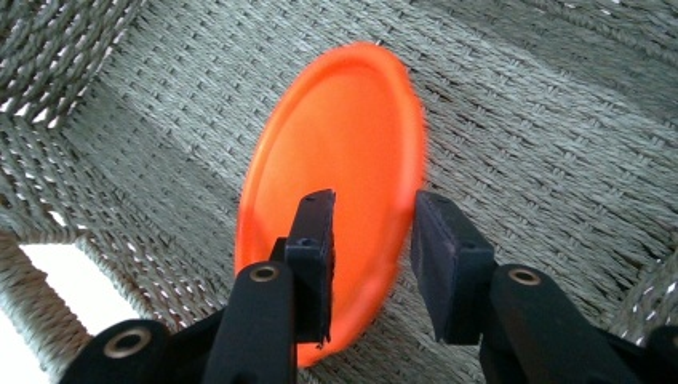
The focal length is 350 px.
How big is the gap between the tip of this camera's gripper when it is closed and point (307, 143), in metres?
0.092

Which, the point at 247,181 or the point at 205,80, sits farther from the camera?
the point at 205,80

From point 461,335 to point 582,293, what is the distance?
139 millimetres

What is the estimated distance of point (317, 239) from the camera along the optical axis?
0.077 m

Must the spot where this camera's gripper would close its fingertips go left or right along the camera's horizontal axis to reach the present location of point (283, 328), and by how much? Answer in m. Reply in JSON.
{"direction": "left", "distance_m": 0.018}

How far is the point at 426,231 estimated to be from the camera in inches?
3.54

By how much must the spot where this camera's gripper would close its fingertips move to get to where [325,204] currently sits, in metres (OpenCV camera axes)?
(-0.012, -0.003, -0.018)

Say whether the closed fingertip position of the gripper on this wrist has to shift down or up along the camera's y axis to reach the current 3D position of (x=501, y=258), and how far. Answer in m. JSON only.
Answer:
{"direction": "down", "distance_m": 0.029}

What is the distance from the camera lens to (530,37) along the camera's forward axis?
195 mm

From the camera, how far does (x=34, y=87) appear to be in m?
0.248

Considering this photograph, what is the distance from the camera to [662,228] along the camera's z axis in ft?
0.552

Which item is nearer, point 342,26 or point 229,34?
point 342,26

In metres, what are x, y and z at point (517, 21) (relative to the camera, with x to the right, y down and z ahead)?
(0.102, -0.098, 0.198)

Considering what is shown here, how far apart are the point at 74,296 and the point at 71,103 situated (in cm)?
15.3

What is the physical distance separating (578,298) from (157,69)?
0.314 meters

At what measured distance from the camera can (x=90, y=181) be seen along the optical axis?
0.804ft

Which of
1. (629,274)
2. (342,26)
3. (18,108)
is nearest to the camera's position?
(629,274)

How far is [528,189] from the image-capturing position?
7.34 inches

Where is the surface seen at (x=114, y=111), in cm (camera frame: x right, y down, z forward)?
(-17.7, -6.4, 27.3)

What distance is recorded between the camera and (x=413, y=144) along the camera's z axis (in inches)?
4.40

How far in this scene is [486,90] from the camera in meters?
0.199

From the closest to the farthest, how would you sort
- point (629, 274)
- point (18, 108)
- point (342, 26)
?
point (629, 274) < point (342, 26) < point (18, 108)

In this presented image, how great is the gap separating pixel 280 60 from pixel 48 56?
0.165 meters

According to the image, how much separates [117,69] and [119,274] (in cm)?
18.5

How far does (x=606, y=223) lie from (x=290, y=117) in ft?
0.586

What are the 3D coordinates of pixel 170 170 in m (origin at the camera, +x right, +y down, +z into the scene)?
(-0.122, -0.015, 0.251)

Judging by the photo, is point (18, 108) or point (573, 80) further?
point (18, 108)
